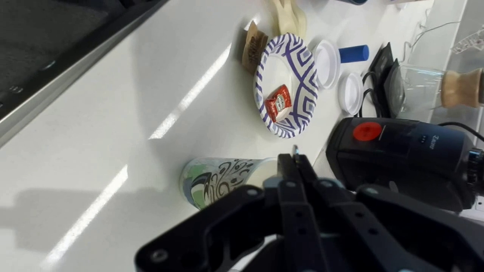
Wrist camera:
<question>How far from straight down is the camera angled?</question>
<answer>44 deg</answer>
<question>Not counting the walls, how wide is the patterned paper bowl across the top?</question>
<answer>13.7 centimetres</answer>
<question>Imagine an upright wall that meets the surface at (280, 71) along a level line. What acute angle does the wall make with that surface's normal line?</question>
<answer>2 deg</answer>
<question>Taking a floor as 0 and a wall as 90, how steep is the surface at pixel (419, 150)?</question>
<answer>76 deg</answer>
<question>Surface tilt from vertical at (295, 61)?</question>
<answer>26 deg</answer>
